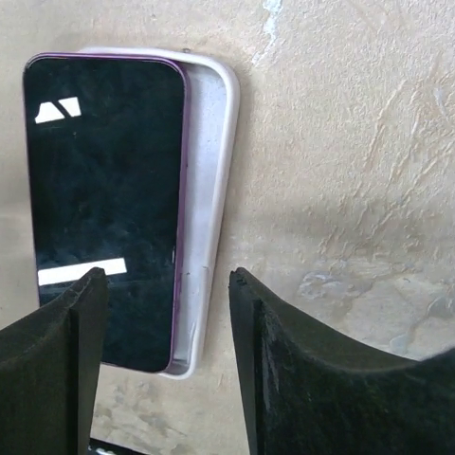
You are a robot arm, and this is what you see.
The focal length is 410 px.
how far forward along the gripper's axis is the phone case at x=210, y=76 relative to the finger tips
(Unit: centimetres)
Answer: 6.6 cm
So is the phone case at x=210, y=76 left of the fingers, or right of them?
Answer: right
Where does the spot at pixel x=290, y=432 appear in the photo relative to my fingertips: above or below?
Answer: below
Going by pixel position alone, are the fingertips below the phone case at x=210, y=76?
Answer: yes
